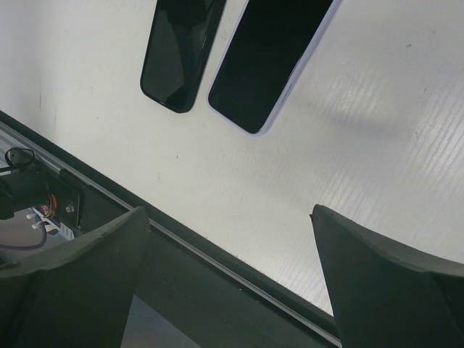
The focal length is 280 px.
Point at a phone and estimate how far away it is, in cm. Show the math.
Pixel: (278, 32)
Edges: (233, 33), (301, 70)
Size in pixels = √((301 - 233)² + (70 - 33)²) = 77 px
True size ≈ 7.4 cm
Depth = focal length × true size / size in pixels = 280 × 7.4 / 77 = 26.9 cm
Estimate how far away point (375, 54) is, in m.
0.224
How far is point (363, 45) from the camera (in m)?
0.226
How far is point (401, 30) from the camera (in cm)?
21.3
